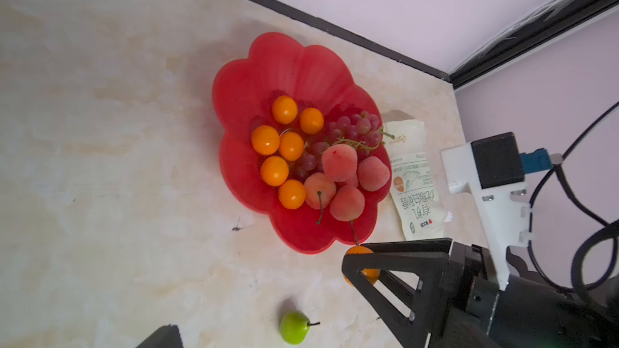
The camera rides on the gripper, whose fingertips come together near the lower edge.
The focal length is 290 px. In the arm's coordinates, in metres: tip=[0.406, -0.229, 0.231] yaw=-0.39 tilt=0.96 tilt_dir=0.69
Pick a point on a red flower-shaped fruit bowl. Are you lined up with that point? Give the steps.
Red flower-shaped fruit bowl: pixel (254, 82)
Spot straight below the gripper: (177, 309)
Gap right in the image ≈ 0.045 m
Gap up in the image ≈ 0.228 m
Image right, in the arm's axes = (cos(yaw), sin(yaw)) = (cos(-0.39), sin(-0.39)) = (0.925, -0.380)
Image up, in the arm's axes = (-sin(yaw), cos(yaw)) = (0.380, 0.925)
Move = gap right · image right + gap up · image up = 0.045 · (0.925, -0.380) + 0.228 · (0.380, 0.925) = (0.128, 0.194) m
New position = tip + move = (0.406, -0.229) + (0.128, 0.194) = (0.534, -0.035) m
Distance to move = √(0.128² + 0.194²) = 0.232 m
Lined up (within 0.02 m)? 0.232 ≥ 0.02, so no
